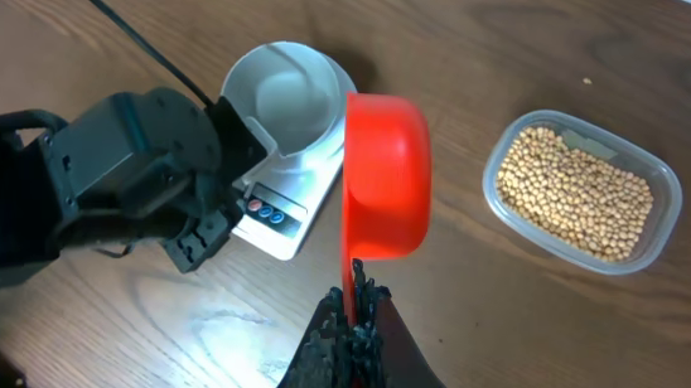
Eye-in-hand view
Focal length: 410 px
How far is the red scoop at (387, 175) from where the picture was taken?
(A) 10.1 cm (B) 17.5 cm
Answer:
(A)
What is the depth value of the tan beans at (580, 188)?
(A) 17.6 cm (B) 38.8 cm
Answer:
(B)
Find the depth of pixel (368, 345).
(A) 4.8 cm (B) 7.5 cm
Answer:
(B)
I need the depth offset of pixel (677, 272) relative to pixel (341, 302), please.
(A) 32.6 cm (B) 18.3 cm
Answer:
(A)
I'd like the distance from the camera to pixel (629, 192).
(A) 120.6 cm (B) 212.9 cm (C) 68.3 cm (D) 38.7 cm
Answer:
(D)
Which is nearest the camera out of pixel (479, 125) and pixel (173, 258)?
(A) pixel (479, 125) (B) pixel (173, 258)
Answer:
(B)
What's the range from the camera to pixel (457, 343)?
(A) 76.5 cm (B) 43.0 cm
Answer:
(B)
